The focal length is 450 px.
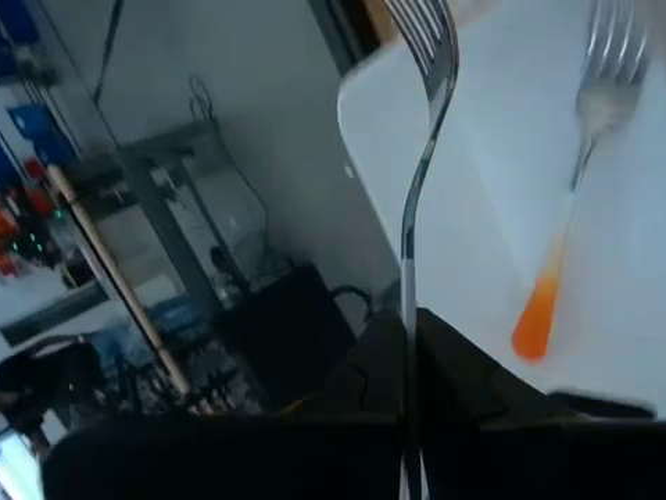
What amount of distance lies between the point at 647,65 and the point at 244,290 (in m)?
2.62

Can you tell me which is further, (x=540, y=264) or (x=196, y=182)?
(x=196, y=182)

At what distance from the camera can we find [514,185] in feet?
0.84

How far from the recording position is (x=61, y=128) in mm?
4369

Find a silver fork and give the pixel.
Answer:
(410, 228)

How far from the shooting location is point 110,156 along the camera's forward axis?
2365mm

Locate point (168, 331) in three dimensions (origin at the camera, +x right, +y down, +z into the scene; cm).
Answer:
(-88.9, 44.4, 252.8)

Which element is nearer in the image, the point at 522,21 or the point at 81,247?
the point at 522,21

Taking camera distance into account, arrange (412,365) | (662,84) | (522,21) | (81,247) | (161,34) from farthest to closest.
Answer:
(161,34)
(81,247)
(522,21)
(662,84)
(412,365)

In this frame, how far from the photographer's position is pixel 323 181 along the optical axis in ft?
6.51

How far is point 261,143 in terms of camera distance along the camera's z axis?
2266mm

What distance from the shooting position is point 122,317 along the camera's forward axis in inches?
101.12

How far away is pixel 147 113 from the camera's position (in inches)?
129.51

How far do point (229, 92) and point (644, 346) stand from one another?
2309mm

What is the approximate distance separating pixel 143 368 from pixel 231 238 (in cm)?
88.5

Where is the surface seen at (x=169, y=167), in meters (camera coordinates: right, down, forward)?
(-0.938, -0.479, 2.698)

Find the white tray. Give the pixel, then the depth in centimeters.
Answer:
(482,221), 27.1 centimeters

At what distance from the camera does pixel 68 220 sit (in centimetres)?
219.4

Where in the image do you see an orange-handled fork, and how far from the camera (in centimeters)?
(605, 106), 19.9 centimeters

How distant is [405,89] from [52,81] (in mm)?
5344
